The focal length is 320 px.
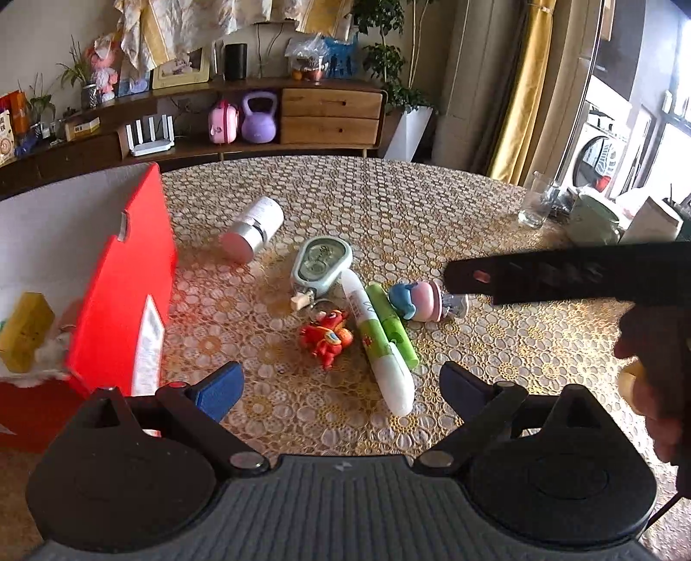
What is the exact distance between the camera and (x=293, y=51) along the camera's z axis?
49.37 inches

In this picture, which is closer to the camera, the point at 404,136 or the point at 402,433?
the point at 402,433

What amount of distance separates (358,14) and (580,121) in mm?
1276

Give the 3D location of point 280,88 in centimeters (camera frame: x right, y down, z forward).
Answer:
(-29.0, -93.1, 128.7)

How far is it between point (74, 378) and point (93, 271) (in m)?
0.24

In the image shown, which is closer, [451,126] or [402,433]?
[402,433]

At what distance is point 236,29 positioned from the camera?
3.782 ft

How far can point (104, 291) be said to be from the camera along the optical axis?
5.12 inches

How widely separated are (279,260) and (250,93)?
139.1 cm

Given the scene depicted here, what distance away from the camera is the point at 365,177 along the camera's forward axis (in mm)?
484

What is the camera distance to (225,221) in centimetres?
35.5

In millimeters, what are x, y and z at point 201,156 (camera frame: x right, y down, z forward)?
(-823, -761, 1641)

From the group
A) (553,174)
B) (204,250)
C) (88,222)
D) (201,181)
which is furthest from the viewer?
(553,174)

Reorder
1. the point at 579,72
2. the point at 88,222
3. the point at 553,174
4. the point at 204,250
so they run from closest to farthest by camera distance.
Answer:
the point at 88,222 < the point at 204,250 < the point at 579,72 < the point at 553,174

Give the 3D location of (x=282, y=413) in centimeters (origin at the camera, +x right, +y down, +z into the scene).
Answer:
(-4.0, 8.3, 19.9)

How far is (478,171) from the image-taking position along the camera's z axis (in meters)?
1.60

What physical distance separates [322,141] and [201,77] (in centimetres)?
77.2

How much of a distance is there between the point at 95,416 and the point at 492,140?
6.001ft

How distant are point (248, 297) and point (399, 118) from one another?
5.067 ft

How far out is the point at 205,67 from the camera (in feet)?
4.29

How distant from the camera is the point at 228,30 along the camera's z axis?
3.671 feet

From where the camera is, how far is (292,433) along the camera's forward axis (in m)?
0.19

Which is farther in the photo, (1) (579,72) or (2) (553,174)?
(2) (553,174)
